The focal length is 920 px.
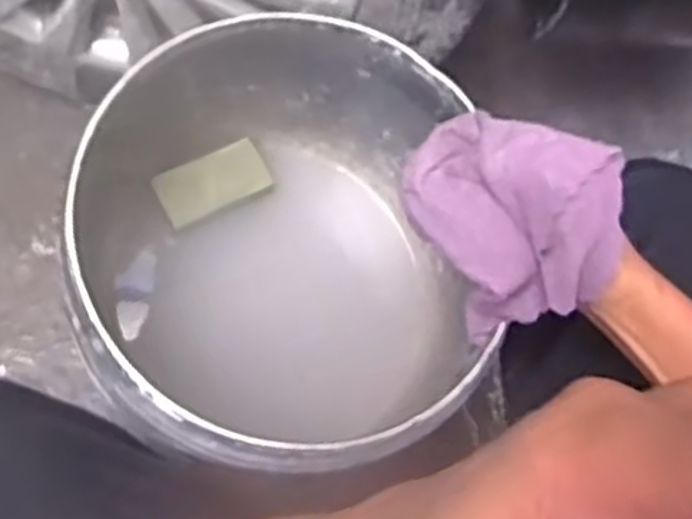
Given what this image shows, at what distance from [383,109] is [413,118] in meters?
0.025

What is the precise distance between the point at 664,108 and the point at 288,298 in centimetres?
57.1

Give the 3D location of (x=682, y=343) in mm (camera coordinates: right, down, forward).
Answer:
(194, 48, 543)

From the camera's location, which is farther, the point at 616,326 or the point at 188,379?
the point at 188,379

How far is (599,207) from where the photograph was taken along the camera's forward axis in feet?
1.734

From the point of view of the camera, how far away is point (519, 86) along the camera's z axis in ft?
3.441

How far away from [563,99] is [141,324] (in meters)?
0.577

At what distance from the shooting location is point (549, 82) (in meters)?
1.045

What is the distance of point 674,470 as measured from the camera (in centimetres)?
15.1

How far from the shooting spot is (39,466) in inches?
24.17

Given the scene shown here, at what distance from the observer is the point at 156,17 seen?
0.803 meters

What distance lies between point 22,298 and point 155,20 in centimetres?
30.7

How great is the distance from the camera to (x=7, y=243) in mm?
915

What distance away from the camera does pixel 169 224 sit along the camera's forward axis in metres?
0.753

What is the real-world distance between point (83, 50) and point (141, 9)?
113mm

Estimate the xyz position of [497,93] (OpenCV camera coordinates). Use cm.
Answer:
(17.2, -18.8, 105.3)

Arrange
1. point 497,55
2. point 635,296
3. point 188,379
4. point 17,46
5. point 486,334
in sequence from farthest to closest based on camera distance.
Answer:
1. point 497,55
2. point 17,46
3. point 188,379
4. point 486,334
5. point 635,296

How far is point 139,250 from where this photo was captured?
2.426 feet

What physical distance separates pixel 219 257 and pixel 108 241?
92 millimetres

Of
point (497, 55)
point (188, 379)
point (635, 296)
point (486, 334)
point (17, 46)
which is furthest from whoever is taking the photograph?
point (497, 55)

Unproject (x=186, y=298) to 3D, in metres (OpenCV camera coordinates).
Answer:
(-0.129, 0.032, 0.740)

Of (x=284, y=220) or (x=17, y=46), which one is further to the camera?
(x=17, y=46)

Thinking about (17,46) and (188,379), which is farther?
(17,46)
